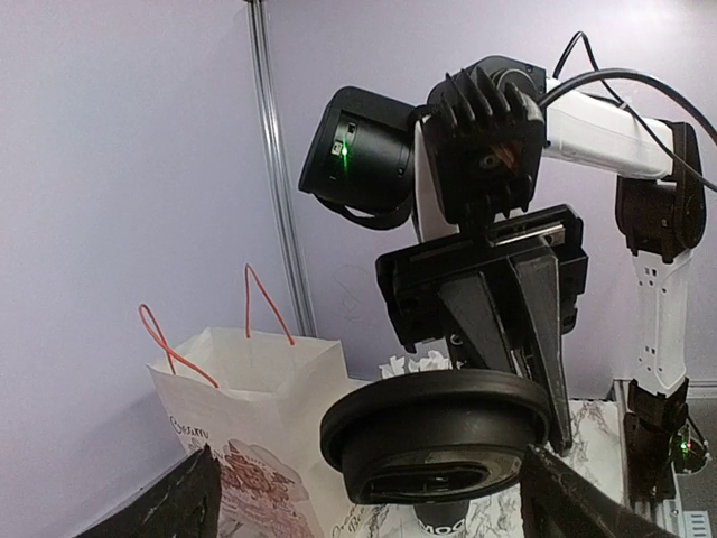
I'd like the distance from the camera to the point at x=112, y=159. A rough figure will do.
about 53 centimetres
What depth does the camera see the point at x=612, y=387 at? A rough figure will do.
about 63 centimetres
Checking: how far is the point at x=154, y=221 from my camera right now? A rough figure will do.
about 61 centimetres
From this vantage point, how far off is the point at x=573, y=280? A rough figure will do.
about 17 centimetres
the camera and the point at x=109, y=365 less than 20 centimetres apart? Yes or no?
no
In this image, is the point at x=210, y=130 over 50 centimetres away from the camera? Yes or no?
yes
